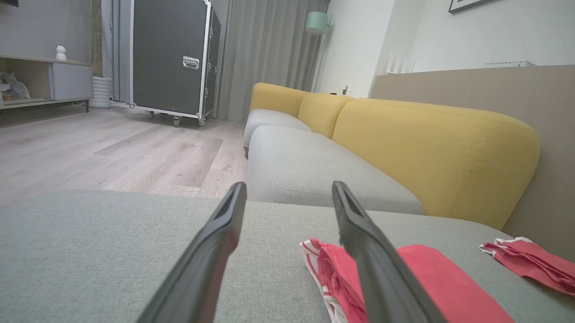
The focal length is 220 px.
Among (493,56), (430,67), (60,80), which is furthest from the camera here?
(60,80)

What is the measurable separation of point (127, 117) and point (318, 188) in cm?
267.8

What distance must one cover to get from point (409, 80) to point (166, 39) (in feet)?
7.31

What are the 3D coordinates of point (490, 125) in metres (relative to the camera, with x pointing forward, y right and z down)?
(0.657, 0.632, -0.139)

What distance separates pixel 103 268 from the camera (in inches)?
8.71

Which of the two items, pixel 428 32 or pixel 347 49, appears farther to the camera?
pixel 347 49

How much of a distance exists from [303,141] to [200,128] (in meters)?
1.90

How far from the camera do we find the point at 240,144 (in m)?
2.29

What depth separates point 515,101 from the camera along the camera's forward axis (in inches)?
32.04

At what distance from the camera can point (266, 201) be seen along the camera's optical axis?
2.152 ft

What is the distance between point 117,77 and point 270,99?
2.29 meters

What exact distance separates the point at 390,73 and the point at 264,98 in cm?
150.1

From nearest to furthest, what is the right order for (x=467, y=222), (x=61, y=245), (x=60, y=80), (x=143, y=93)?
(x=61, y=245) < (x=467, y=222) < (x=60, y=80) < (x=143, y=93)

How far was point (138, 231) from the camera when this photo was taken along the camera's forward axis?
0.939 ft

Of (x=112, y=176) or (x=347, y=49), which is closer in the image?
(x=112, y=176)

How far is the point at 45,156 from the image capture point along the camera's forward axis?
3.911 feet

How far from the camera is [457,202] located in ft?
2.33

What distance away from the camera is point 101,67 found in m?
2.50

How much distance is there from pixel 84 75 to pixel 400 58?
116.96 inches

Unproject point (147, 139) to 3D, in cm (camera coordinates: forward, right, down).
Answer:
(183.1, -117.6, -26.1)

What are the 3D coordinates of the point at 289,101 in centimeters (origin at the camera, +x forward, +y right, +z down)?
(277.2, 2.5, -87.9)

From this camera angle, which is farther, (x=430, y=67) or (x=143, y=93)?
(x=143, y=93)

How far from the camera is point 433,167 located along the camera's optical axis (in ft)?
2.57
